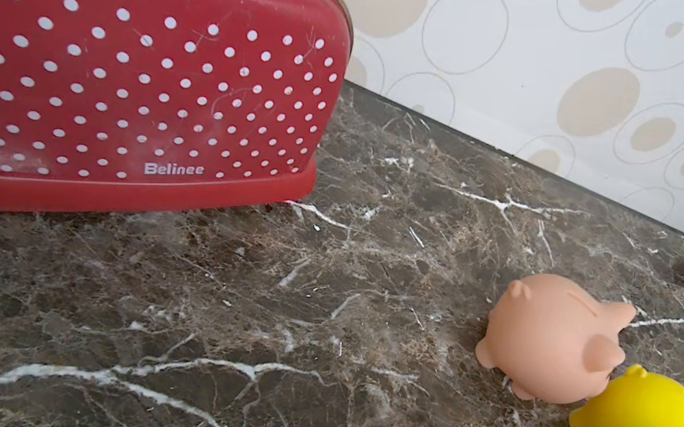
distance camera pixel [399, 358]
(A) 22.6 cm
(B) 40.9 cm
B
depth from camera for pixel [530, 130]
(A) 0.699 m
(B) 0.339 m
A
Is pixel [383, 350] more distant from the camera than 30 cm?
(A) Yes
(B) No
A
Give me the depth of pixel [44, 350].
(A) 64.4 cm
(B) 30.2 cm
B
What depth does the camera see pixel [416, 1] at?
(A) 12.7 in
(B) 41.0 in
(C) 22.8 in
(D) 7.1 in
C
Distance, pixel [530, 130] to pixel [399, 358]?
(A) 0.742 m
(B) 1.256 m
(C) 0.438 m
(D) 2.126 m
C
